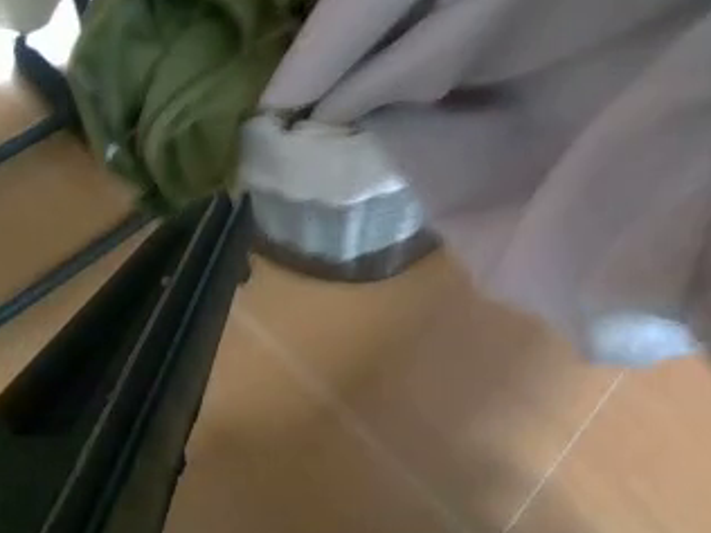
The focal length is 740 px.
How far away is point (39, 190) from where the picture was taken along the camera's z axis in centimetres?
86.0

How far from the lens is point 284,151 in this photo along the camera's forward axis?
18.36 inches

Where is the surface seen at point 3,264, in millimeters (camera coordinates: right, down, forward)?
(-361, -4, 821)

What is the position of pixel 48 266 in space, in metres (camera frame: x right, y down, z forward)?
(-0.319, -0.002, 0.827)

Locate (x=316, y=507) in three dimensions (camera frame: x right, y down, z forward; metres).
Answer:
(-0.037, 0.239, 0.758)

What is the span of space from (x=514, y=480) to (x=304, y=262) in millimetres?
329

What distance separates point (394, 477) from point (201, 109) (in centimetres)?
49.0

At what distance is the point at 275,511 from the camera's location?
2.466ft

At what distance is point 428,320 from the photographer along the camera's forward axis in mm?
858

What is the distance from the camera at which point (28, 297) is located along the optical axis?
0.804 m

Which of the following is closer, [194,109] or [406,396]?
[194,109]

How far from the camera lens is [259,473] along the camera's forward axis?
765 mm

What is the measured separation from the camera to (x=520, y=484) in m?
0.794

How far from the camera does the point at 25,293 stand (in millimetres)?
806

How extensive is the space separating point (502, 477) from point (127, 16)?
602mm

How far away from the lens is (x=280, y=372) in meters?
0.811

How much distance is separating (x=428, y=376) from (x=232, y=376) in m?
0.211

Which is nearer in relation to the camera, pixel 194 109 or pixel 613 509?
pixel 194 109

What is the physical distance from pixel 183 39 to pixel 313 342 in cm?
47.5

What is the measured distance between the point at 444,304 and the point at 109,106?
52.1cm
